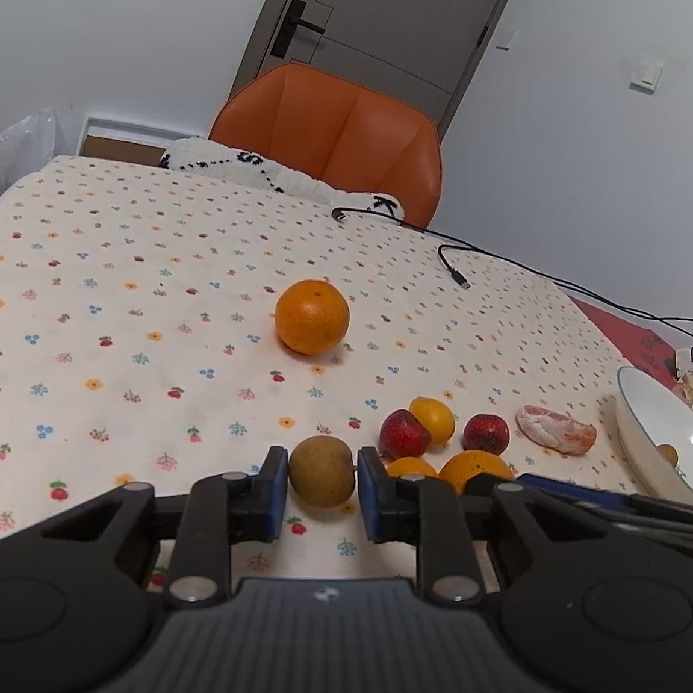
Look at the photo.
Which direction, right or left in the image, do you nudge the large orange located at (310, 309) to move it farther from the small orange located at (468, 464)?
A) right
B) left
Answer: B) left
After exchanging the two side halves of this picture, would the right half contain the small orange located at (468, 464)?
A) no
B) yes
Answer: A) no
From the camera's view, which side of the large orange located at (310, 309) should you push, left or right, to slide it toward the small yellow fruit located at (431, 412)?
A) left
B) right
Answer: A) left
